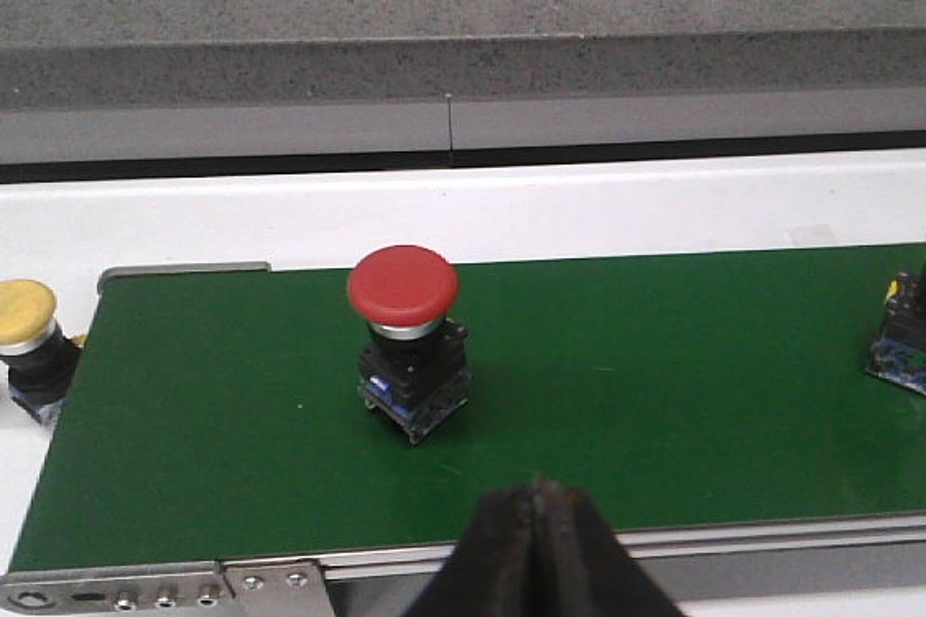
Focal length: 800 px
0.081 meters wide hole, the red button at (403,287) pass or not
yes
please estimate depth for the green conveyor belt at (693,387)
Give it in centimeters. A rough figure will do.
Somewhere near 35 centimeters.
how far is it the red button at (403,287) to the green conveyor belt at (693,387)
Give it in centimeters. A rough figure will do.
Best guess: 14 centimeters.
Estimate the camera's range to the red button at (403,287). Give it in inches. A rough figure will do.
The camera is 11 inches from the red button at (403,287).
